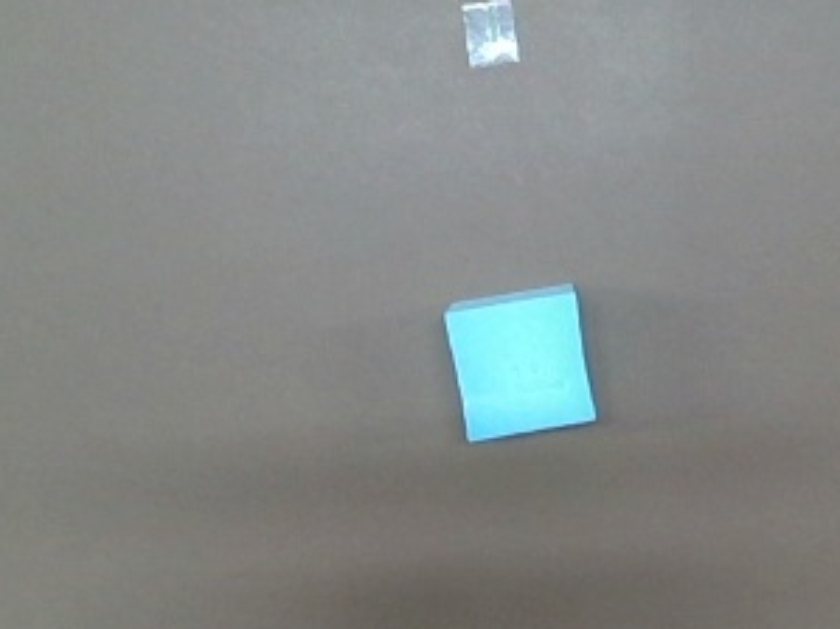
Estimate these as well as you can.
Check whether the width of the blue block is under 3.6 cm.
Answer:
no
Estimate the distance between the camera and the blue block. Answer in a sentence.
Answer:
The blue block has a depth from the camera of 49.3 cm.
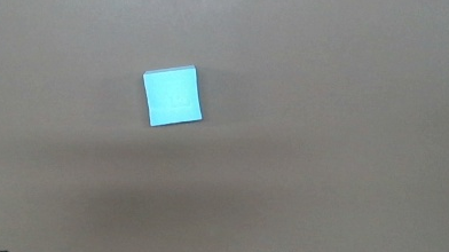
Estimate the distance between the camera and the blue block. Answer in a sentence.
Answer:
The blue block has a depth from the camera of 50.8 cm.
